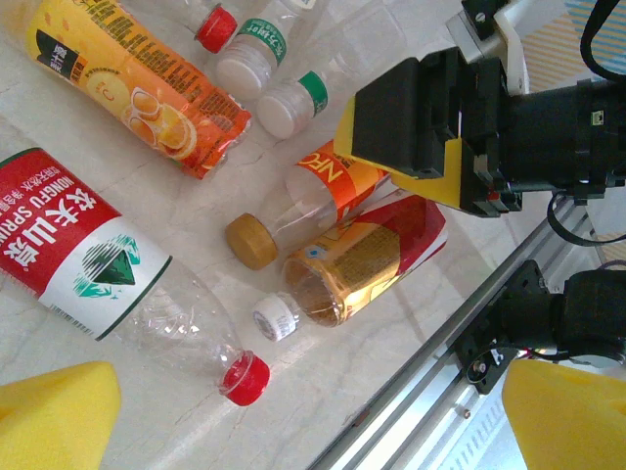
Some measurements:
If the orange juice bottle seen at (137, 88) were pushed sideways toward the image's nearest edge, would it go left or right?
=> Left.
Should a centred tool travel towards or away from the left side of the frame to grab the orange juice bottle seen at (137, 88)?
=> Towards.
